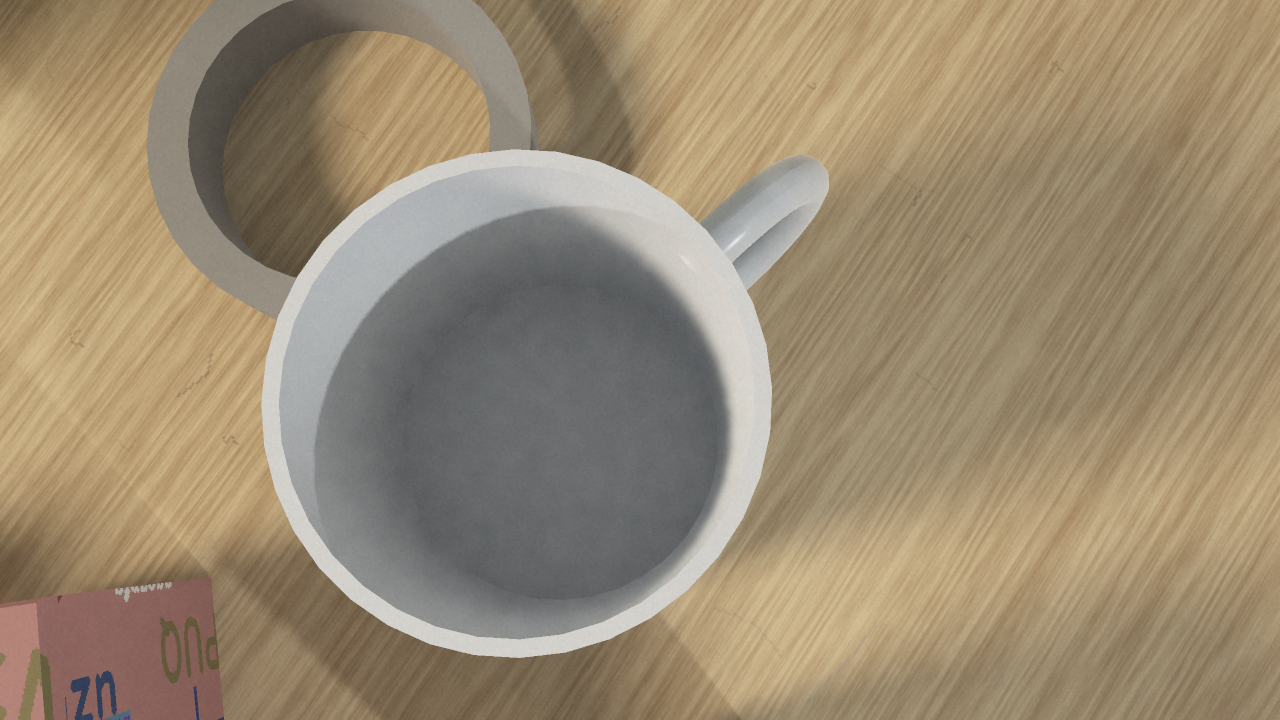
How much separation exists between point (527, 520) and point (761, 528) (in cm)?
6.1

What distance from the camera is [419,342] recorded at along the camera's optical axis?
0.939ft

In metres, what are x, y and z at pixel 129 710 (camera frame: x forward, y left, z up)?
(0.243, 0.107, -0.074)

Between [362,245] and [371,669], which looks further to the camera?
[371,669]

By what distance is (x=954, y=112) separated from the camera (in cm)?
31.6

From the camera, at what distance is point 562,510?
0.297 meters

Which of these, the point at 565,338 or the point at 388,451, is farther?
the point at 565,338

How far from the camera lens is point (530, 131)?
0.291 m

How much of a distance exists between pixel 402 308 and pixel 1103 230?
187mm

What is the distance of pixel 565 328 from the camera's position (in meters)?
0.304

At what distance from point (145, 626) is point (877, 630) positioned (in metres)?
0.175

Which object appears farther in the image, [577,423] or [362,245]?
[577,423]

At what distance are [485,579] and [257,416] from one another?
7.5 cm

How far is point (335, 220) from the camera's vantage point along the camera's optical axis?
313mm

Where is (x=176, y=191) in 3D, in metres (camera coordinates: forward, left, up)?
(0.289, 0.116, 0.042)

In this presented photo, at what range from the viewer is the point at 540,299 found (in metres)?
0.305

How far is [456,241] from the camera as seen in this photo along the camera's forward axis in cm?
24.2

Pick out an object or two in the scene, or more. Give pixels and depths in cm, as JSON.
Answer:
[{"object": "mug", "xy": [527, 395], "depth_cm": 30.2}]
